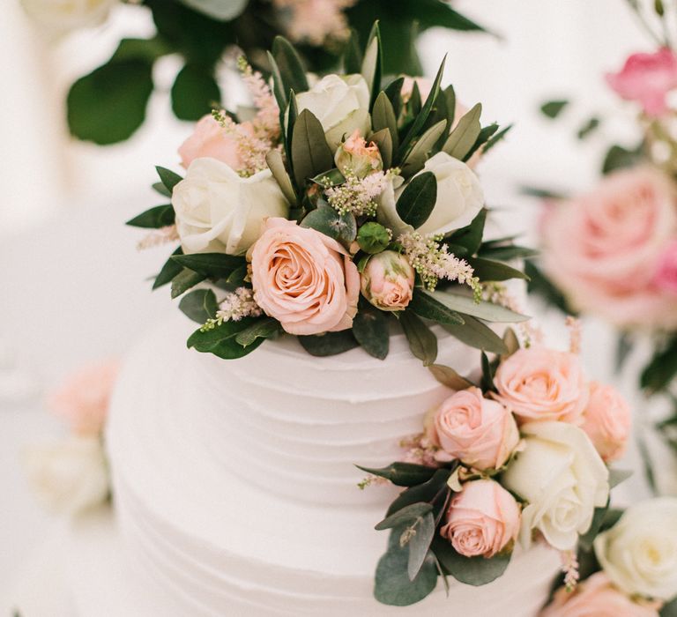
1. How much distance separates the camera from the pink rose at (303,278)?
50.5 centimetres.
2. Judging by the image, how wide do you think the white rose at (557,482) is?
6.0 centimetres.
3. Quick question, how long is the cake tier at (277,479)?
23.5 centimetres.
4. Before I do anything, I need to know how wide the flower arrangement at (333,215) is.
18.6 centimetres.
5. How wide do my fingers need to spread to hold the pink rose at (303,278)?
5.7 centimetres.
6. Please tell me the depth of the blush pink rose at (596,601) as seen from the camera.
60.4 centimetres.
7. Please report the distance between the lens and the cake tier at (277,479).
58.5 centimetres.
